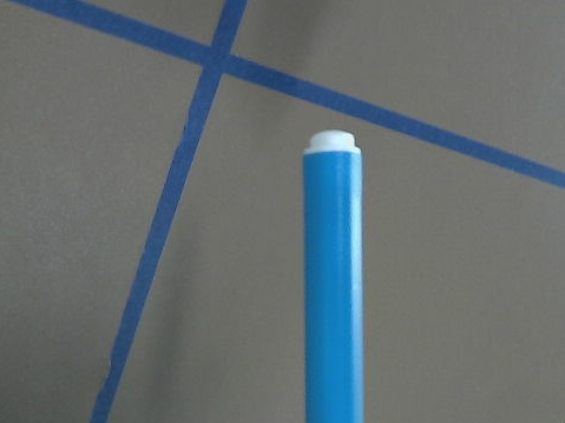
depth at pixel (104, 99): 25.8 centimetres
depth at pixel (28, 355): 30.3 centimetres
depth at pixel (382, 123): 30.6 centimetres
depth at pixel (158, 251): 30.0 centimetres
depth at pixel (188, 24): 25.4 centimetres
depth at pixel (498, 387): 44.0 centimetres
